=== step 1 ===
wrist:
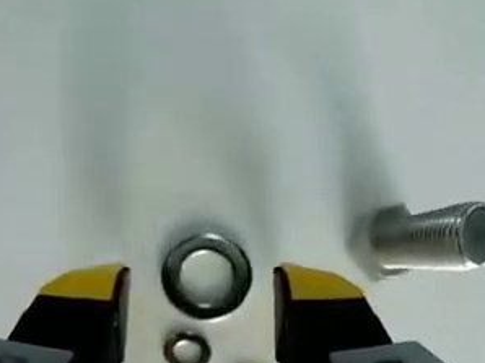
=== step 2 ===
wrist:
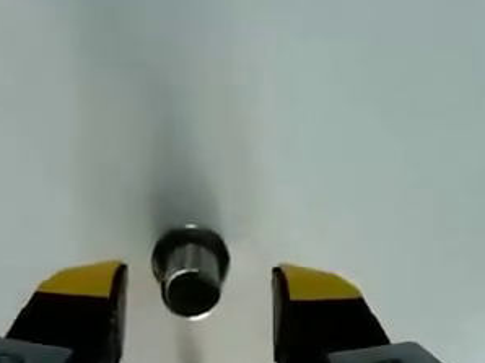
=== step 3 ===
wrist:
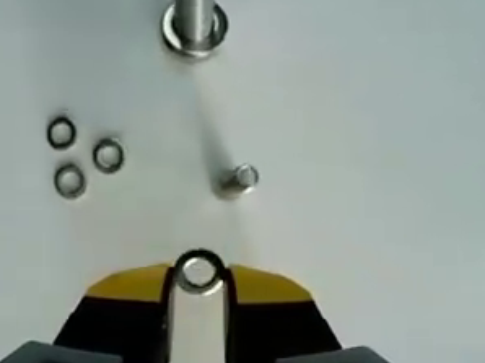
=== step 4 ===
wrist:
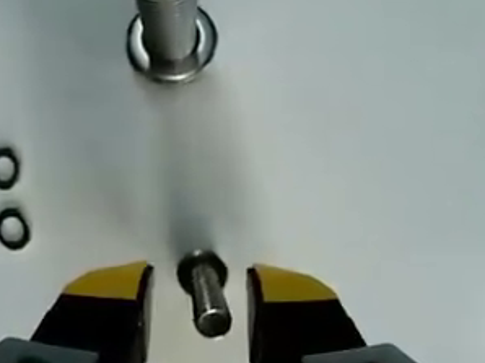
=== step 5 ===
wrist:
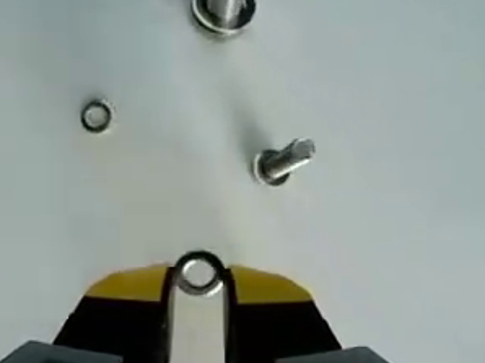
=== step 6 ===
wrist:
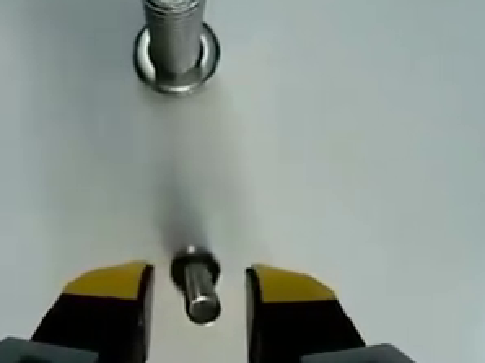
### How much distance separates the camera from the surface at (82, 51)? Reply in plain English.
Somewhere near 5.6 inches.

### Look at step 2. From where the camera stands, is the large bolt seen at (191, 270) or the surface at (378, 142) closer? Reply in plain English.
the large bolt seen at (191, 270)

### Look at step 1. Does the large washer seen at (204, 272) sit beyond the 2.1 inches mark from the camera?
yes

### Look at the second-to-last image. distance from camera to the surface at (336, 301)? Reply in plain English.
Roughly 7.3 inches from the viewpoint.

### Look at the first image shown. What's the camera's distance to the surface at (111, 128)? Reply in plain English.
Roughly 5.7 inches from the viewpoint.

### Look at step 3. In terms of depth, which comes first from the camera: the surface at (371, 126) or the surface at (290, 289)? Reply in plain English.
The closer one is the surface at (290, 289).

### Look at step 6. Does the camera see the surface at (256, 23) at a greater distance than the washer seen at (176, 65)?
yes

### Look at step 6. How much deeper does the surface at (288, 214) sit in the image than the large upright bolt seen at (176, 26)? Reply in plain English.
by 2.5 inches

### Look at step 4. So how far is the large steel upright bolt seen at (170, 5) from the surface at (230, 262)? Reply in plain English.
The distance is about 4.1 inches.

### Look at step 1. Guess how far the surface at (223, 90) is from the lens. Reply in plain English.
Its depth is about 5.9 inches.

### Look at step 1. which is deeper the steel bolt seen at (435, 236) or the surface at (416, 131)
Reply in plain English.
The surface at (416, 131) is farther.

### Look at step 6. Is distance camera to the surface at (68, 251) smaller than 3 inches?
no

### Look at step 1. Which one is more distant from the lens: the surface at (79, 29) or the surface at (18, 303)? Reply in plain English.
The surface at (79, 29) is more distant.

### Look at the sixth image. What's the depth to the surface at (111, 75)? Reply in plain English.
The depth is 5.7 inches.

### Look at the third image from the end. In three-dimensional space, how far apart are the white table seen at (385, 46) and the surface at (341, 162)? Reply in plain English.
They're about 2.6 inches apart.

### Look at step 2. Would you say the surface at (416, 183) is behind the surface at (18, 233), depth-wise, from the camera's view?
yes

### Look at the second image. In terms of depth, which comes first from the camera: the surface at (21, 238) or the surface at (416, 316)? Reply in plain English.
That's the surface at (21, 238).

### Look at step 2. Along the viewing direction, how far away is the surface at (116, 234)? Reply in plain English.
I'd estimate 6.4 inches.

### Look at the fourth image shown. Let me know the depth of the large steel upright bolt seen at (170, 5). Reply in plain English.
I'd say 3.3 inches.

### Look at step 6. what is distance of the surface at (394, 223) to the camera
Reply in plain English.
Roughly 6.6 inches from the viewpoint.

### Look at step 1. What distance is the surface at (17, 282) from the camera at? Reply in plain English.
Roughly 5.0 inches.

